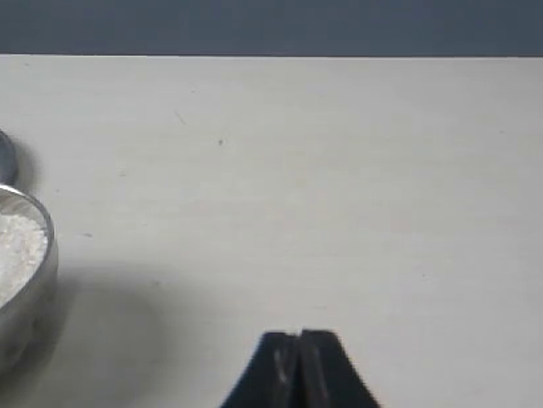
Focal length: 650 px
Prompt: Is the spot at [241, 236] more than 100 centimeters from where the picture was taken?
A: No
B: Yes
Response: A

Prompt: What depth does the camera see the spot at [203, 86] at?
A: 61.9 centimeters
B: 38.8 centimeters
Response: A

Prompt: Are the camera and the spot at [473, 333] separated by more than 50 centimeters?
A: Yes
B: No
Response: B

